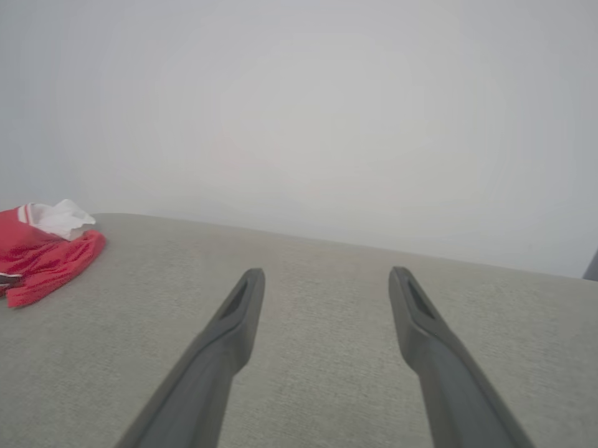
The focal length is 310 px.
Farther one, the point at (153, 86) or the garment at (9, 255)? The point at (153, 86).
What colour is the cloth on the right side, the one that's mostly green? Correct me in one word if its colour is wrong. Red
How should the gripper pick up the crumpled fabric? Pinch a raised fold gently between the two fingers and lift slowly.
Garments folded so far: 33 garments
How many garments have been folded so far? 33 garments
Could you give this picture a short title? Gripper Over a Nearly Empty Surface
